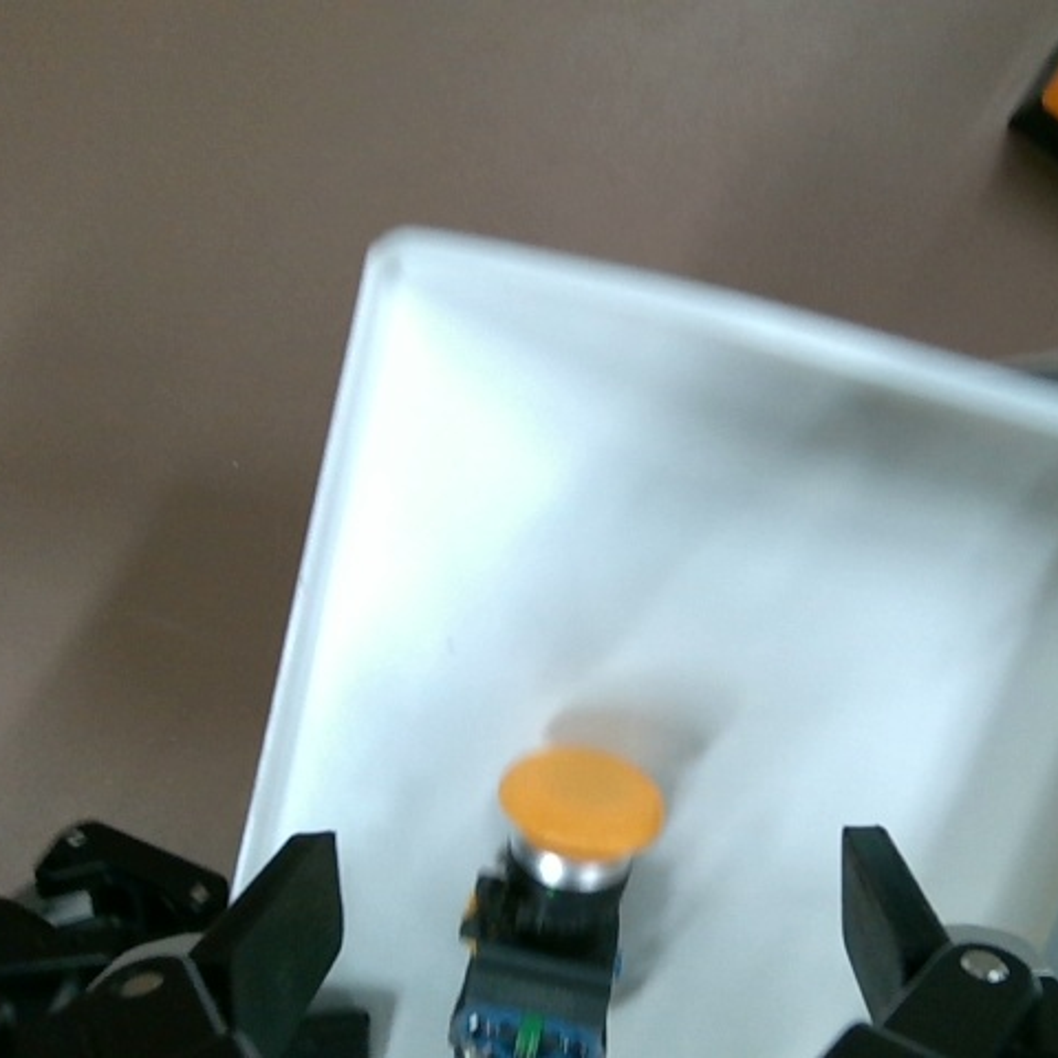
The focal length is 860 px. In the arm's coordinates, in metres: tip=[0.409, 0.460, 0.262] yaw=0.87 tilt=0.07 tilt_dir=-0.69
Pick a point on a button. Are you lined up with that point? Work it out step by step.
Button: pixel (571, 827)
Going straight down, the gripper lands at: (603, 714)
Offset right in the picture ≈ -0.007 m
Offset up in the picture ≈ -0.019 m
Picture right, in the arm's axes = (cos(yaw), sin(yaw)) = (cos(0.87), sin(0.87)) = (0.645, 0.764)
Picture up, in the arm's axes = (-sin(yaw), cos(yaw)) = (-0.764, 0.645)
Move = offset right × picture right + offset up × picture up = -0.007 × (0.645, 0.764) + (-0.019) × (-0.764, 0.645) = (0.010, -0.018) m
Target = tip + move = (0.409, 0.460) + (0.010, -0.018) = (0.419, 0.442) m
Distance to move = √(0.010² + (-0.018)²) = 0.021 m
Lined up (within 0.02 m)? 0.021 ≥ 0.02, so no
